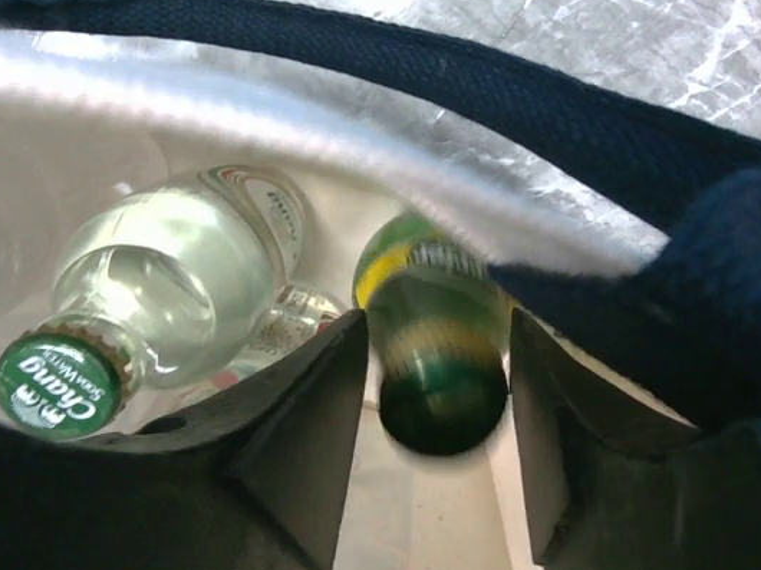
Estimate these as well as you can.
Q: is the gripper right of the beverage bottle at (x=168, y=279)
[A] No
[B] Yes
A: [B] Yes
Q: What's the remaining forward stroke to the beverage bottle at (x=168, y=279)?
A: 1.6 cm.
